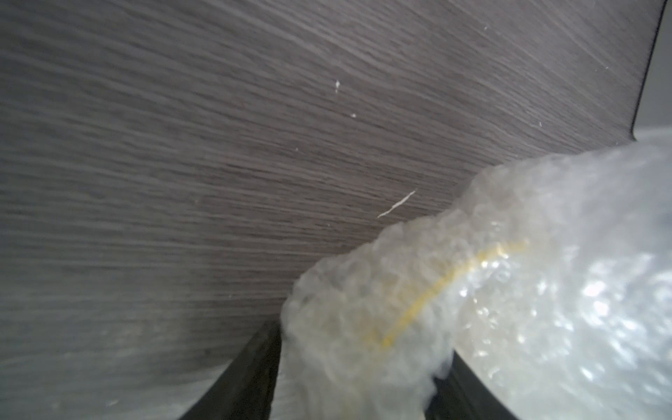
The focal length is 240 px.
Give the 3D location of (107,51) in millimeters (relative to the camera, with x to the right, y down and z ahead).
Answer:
(-64, -39, 64)

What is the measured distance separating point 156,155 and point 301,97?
5.0 centimetres

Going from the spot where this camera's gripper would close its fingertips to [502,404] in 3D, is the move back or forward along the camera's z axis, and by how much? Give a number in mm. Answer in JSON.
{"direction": "back", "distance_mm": 37}

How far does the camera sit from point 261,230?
8.8 cm

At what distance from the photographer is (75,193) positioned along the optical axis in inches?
2.59

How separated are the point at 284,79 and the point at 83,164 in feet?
0.207

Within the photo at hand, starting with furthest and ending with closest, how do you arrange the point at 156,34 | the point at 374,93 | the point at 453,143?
1. the point at 453,143
2. the point at 374,93
3. the point at 156,34

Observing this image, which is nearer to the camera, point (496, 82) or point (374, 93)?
point (374, 93)

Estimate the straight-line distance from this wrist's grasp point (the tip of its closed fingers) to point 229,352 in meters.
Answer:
0.043

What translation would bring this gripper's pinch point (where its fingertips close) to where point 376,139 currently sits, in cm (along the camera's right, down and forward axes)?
(1.5, -7.6, 0.4)

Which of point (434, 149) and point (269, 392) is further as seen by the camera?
point (434, 149)

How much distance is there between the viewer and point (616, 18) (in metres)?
0.158

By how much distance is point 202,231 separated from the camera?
80mm

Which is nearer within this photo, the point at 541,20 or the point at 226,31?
the point at 226,31

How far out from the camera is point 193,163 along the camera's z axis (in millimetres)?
76

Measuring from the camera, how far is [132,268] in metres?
0.074

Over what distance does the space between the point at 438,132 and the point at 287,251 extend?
8.6 cm

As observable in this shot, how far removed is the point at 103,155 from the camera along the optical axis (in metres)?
0.067

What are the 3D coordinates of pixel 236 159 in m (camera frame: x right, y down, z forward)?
(-0.036, -0.014, 0.080)

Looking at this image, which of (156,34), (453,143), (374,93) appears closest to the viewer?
(156,34)

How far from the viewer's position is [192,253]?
0.263ft

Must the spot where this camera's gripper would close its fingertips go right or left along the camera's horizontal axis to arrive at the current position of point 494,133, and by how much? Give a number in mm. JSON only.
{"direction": "right", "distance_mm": 83}

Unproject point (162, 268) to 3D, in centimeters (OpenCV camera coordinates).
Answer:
(-5.9, 2.0, 7.7)

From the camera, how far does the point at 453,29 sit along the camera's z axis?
106 millimetres

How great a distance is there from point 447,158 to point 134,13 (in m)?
0.125

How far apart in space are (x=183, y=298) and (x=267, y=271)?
29mm

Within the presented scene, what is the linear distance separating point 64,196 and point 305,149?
0.229ft
